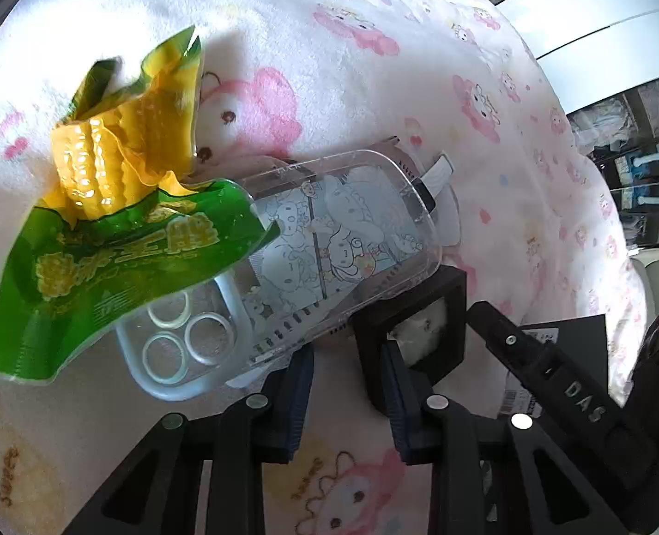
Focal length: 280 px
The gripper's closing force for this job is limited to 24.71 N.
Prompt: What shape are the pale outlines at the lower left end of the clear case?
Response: Round rings

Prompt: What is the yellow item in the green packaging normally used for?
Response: Eating as food

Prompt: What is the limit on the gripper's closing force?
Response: 24.71 N

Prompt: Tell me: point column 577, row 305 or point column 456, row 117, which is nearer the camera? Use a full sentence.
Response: In the depth comparison of point column 577, row 305 and point column 456, row 117, the closer one is point column 456, row 117.

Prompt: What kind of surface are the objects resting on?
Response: They are resting on a soft white fabric printed with pink cartoon characters.

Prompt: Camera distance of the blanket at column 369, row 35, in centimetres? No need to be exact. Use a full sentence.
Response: The distance from the camera to the blanket at column 369, row 35 is 17 cm.

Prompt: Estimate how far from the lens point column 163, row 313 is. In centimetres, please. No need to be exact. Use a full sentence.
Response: From where the picture was taken, point column 163, row 313 is about 8 cm away.

